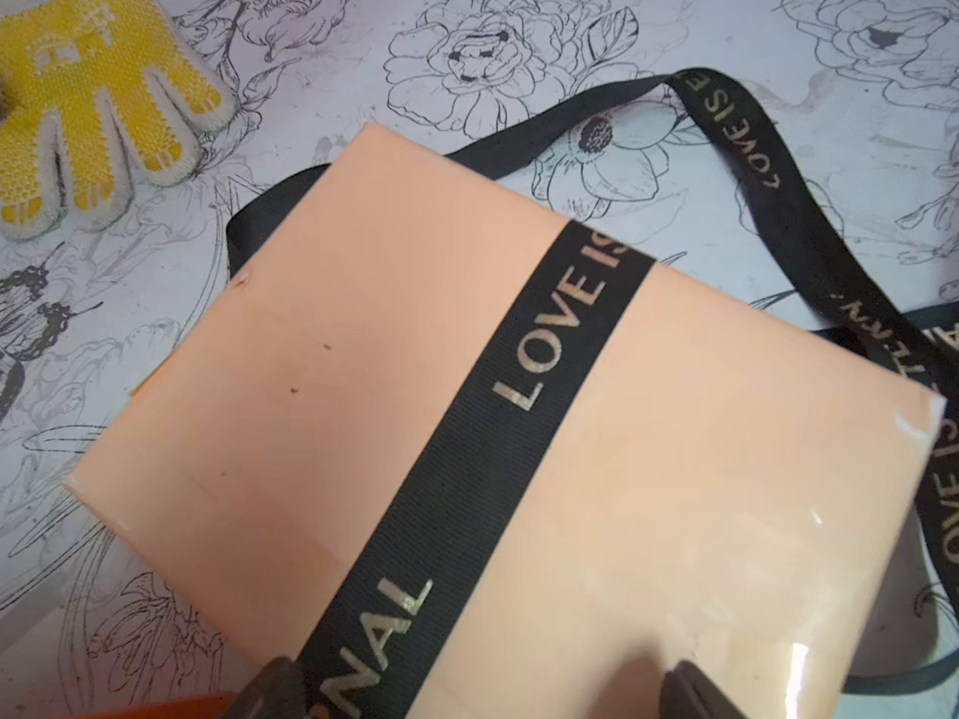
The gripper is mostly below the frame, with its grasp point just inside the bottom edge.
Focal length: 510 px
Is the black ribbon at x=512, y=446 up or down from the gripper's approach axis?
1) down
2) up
2)

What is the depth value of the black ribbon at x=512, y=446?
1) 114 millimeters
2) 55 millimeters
1)

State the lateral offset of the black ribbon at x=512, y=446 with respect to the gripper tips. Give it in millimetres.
6 millimeters to the right

